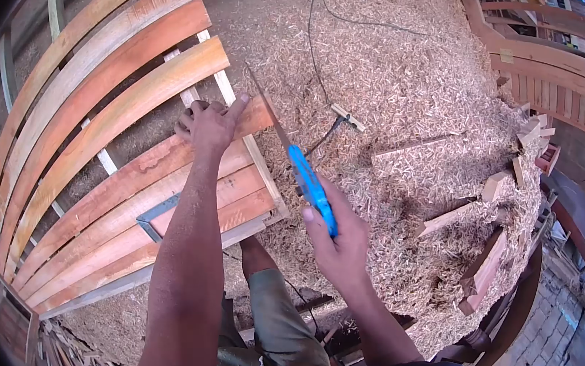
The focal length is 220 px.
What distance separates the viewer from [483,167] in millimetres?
600

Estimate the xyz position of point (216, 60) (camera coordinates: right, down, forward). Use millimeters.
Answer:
(-148, -234, 364)

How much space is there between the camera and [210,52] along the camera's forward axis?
35.4 centimetres

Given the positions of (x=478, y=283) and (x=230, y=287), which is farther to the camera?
(x=230, y=287)

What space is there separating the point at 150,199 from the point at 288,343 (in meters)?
0.50

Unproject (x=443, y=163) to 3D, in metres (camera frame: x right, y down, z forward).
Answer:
(0.488, -0.067, 0.603)

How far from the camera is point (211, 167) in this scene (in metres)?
0.34

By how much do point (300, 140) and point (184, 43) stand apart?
534 millimetres

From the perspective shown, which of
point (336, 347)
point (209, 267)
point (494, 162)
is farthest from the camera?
point (336, 347)

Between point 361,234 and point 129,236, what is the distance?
61.9cm

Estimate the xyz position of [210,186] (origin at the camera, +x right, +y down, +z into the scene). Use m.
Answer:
(-0.123, 0.005, 0.318)

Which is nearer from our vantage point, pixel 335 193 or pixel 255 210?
pixel 335 193

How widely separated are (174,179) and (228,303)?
0.44m

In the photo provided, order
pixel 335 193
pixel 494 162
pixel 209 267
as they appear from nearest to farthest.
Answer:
pixel 209 267
pixel 335 193
pixel 494 162

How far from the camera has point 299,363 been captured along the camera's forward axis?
39.0 centimetres

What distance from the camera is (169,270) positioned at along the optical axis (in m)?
0.19

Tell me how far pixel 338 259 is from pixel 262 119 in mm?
320

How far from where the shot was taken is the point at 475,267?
1.257 ft

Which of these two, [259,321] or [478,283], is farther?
[259,321]

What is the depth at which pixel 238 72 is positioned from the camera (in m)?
0.74

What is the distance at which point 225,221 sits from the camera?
596mm

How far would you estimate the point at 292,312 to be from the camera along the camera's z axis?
0.51 meters

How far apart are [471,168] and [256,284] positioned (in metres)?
0.81
